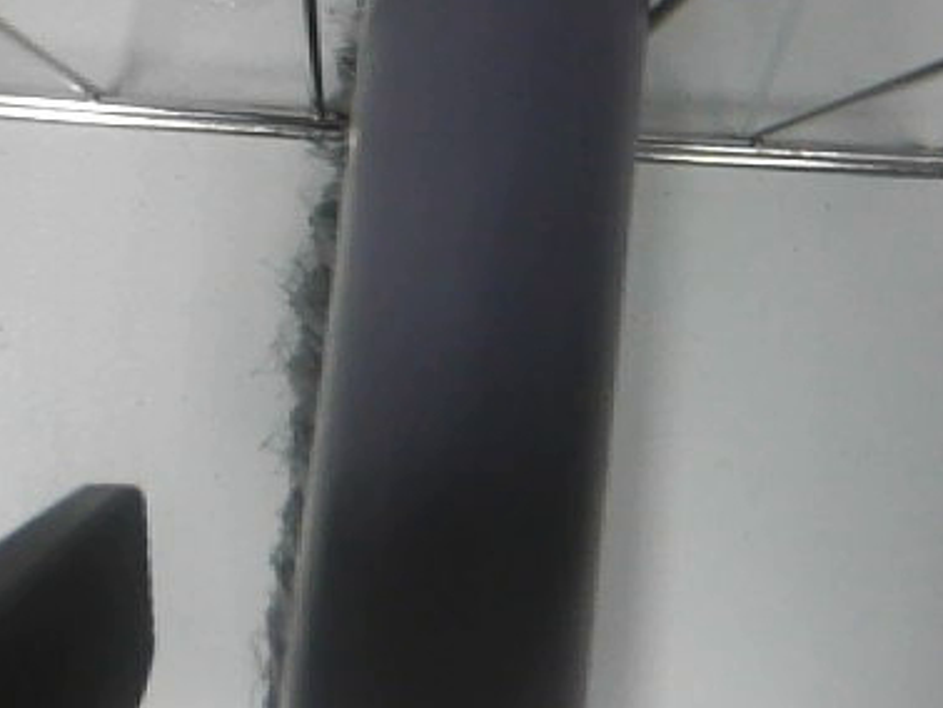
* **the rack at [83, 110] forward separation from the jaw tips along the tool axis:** 4.0 inches.
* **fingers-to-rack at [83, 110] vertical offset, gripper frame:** 0.8 inches up.
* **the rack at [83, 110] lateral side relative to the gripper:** Left.
